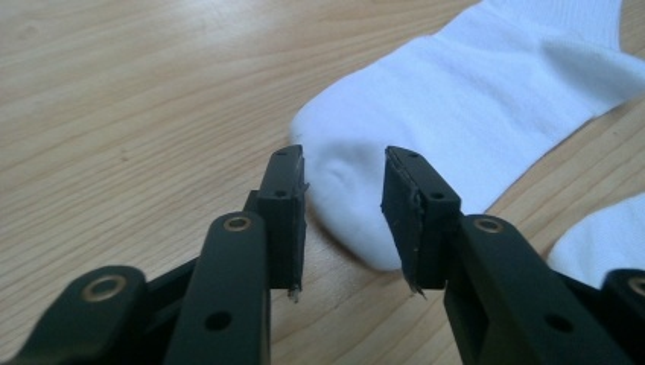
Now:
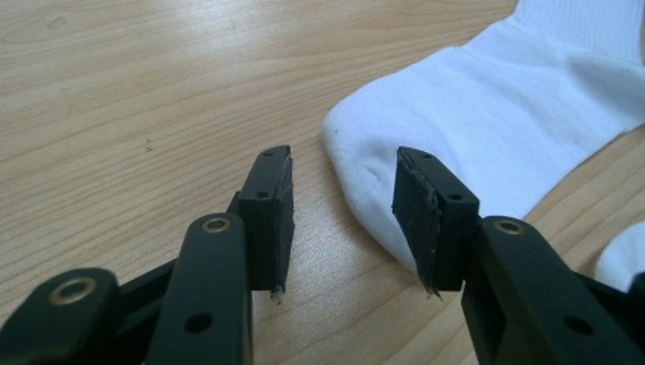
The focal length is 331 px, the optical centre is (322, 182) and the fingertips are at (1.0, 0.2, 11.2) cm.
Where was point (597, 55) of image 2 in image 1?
[570, 38]
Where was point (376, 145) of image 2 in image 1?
[340, 146]
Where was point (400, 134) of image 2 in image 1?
[366, 133]
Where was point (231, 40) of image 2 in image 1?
[201, 42]
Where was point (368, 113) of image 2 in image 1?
[334, 113]
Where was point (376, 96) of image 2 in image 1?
[344, 94]
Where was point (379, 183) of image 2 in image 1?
[342, 184]
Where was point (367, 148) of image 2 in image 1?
[330, 150]
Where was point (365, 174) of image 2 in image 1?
[328, 176]
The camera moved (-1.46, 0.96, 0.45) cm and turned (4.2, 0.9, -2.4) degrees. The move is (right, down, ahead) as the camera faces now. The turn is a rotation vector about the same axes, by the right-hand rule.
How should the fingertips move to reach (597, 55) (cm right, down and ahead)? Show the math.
Match in image 1: (570, 38)
Lens distortion: small
Corrected for the turn = (570, 38) rotated by (-4.2, -0.9, 2.4) degrees = (561, 77)
Parallax in x = 561 - 597 = -36 px
Pixels from centre = 561 - 322 = 239 px
Depth = (focal length × move right - pixels from centre × move ahead) / parallax = (331 × (-1.46) - 239 × 0.45) / (-36) = (-483.26 - 107.55) / (-36) = -590.81 / (-36) = 16.4 cm
Right of the camera = (x - centre x) × depth / focal length = (597 - 322) × 16.4 / 331 = 13.6 cm
Down from the camera = (y - centre y) × depth / focal length = (55 - 182) × 16.4 / 331 = -6.3 cm
Offset = (right, down, depth) - fingertips = (13.6, -6.3, 16.4) - (1.0, 0.2, 11.2) = (12.6, -6.5, 5.2) cm
Between the fingers? no
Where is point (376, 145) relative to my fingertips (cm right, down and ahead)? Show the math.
Match in image 1: (340, 146)
Lens distortion: small
Corrected for the turn = (340, 146) rotated by (-4.2, -0.9, 2.4) degrees = (336, 171)
Parallax in x = 336 - 376 = -40 px
Pixels from centre = 336 - 322 = 14 px
Depth = (focal length × move right - pixels from centre × move ahead) / parallax = (331 × (-1.46) - 14 × 0.45) / (-40) = (-483.26 - 6.3) / (-40) = -489.56 / (-40) = 12.2 cm
Right of the camera = (x - centre x) × depth / focal length = (376 - 322) × 12.2 / 331 = 2.0 cm
Down from the camera = (y - centre y) × depth / focal length = (145 - 182) × 12.2 / 331 = -1.4 cm
Offset = (right, down, depth) - fingertips = (2.0, -1.4, 12.2) - (1.0, 0.2, 11.2) = (1.0, -1.6, 1.0) cm
Between the fingers? maybe
